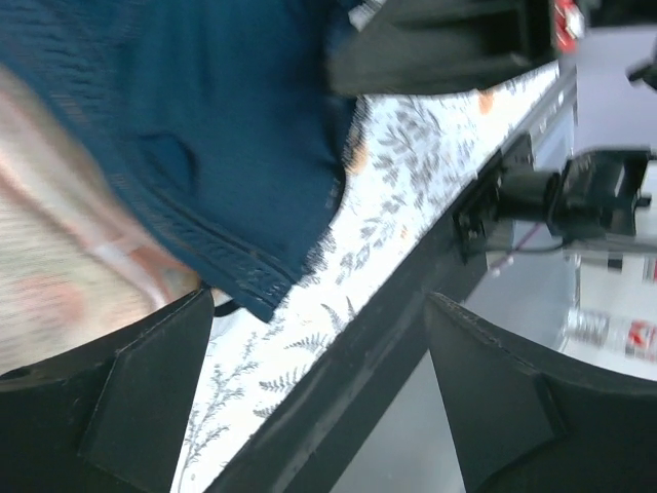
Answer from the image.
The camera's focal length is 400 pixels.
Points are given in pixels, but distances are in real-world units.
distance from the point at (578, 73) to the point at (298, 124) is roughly 60.7 centimetres
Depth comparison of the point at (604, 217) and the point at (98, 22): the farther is the point at (604, 217).
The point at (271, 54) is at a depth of 19.2 centimetres.
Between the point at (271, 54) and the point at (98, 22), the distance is 7.7 centimetres.
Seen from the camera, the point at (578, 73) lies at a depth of 60.9 centimetres.
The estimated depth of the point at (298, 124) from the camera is 20.9 centimetres.
